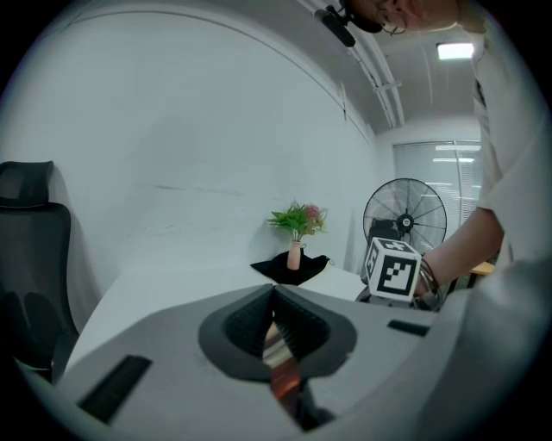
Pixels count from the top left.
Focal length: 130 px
Under 30 centimetres from the camera, the spot at (245,215)? -> no
What's the distance from my viewpoint to the spot at (163,194)? -> 35.5 centimetres
In terms of depth, which comes first from the camera: the spot at (359,122) or the spot at (163,157)? -> the spot at (163,157)
